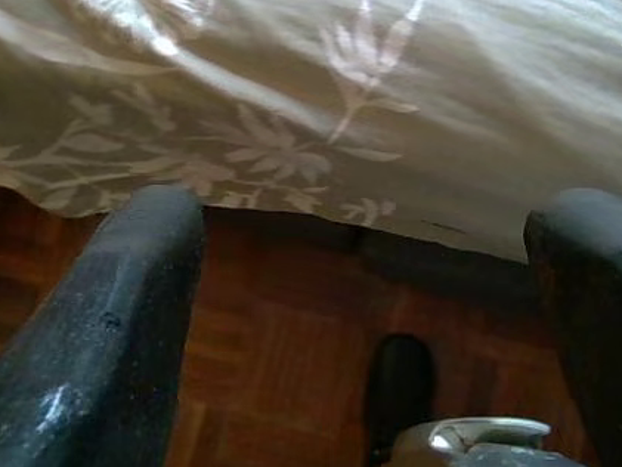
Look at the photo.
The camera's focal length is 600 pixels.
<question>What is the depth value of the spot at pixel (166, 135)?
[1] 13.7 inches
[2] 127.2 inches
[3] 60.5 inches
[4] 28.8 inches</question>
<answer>[1] 13.7 inches</answer>
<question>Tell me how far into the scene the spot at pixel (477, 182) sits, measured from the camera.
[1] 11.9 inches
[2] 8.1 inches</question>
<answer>[1] 11.9 inches</answer>
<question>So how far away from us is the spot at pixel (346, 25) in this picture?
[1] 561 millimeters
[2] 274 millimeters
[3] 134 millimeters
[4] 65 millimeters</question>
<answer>[2] 274 millimeters</answer>
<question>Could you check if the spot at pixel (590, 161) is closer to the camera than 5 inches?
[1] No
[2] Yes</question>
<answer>[1] No</answer>
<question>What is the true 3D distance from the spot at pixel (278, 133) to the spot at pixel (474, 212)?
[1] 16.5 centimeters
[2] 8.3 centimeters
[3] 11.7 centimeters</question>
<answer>[3] 11.7 centimeters</answer>
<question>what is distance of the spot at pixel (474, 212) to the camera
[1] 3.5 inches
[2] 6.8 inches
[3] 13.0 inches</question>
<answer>[3] 13.0 inches</answer>
